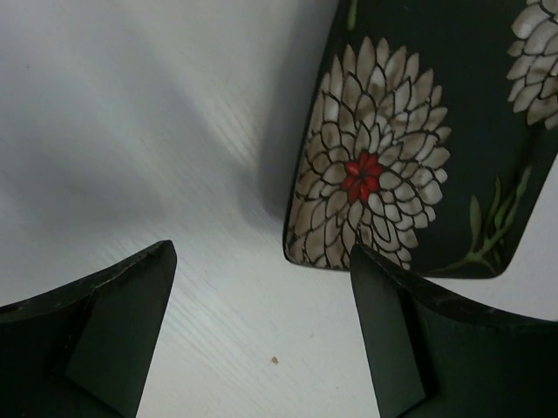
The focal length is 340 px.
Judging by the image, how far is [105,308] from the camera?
0.299 ft

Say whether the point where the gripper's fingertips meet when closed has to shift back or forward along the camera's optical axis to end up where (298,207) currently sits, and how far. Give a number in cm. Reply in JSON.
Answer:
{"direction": "forward", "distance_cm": 2.0}

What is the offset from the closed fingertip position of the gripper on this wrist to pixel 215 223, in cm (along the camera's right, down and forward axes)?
(-2.4, -1.1, 3.1)

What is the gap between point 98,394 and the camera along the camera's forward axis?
88mm

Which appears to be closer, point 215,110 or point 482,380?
point 482,380

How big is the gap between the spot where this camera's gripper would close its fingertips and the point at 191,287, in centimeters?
6.0

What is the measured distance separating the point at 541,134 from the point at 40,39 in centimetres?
28.8

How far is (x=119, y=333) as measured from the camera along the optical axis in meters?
0.099

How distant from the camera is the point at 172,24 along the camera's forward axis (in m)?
0.143

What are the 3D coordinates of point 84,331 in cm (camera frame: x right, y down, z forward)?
(-4.5, 2.9, 8.2)

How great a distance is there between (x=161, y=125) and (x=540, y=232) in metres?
0.337

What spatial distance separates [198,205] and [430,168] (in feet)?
0.474

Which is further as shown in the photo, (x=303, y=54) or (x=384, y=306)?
(x=303, y=54)

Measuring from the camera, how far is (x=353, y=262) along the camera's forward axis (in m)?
0.144

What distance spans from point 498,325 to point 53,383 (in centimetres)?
8.7

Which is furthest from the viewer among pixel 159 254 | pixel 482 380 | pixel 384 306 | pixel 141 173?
pixel 141 173

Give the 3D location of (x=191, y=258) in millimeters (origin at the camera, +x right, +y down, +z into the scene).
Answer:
(-43, 24, 181)

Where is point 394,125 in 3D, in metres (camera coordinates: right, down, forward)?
(0.069, -0.049, 0.192)

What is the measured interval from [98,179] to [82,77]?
1.67 inches

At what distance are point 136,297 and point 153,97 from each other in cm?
8.7

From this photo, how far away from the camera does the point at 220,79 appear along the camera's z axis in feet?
0.516

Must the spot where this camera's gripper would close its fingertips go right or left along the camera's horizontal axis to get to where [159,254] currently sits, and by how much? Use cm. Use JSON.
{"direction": "left", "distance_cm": 3.8}

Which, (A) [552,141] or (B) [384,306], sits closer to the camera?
(B) [384,306]

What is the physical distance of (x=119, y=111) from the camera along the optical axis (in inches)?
5.74

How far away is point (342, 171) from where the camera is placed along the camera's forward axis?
18.6 cm

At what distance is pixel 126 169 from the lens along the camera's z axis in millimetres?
155

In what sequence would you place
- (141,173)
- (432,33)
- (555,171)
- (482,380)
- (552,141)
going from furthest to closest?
(555,171) > (552,141) > (432,33) > (141,173) > (482,380)
